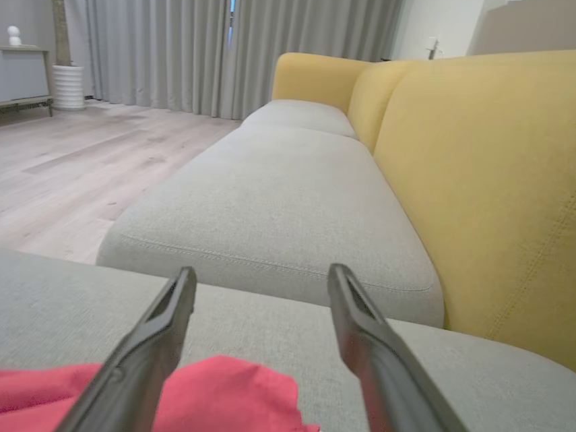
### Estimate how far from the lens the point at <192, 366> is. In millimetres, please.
It's 184 millimetres away.

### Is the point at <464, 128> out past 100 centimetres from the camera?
no

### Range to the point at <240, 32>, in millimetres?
3222 millimetres, roughly.

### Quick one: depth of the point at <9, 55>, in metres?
Looks like 2.058 metres.

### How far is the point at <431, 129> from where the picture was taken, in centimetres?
The depth is 82.7 centimetres.

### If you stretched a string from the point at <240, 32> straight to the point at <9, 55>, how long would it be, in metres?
It's about 1.902 metres.

